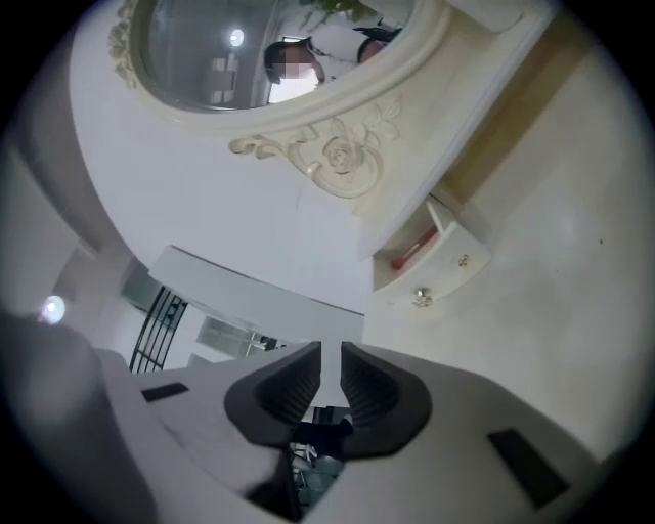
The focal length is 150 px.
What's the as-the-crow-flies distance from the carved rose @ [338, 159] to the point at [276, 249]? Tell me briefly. About 42.5 centimetres.
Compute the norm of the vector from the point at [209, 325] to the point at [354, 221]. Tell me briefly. Around 342.0 centimetres, point to point.
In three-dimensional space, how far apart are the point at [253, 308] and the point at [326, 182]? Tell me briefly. About 78.2 centimetres apart.
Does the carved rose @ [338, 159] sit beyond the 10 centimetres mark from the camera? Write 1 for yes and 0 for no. 1
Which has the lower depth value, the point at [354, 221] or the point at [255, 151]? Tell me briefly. Closer: the point at [255, 151]
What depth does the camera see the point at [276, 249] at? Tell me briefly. The point at [276, 249] sits about 58.1 centimetres away.
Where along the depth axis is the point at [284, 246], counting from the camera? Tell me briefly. The point at [284, 246] sits about 55.4 centimetres away.
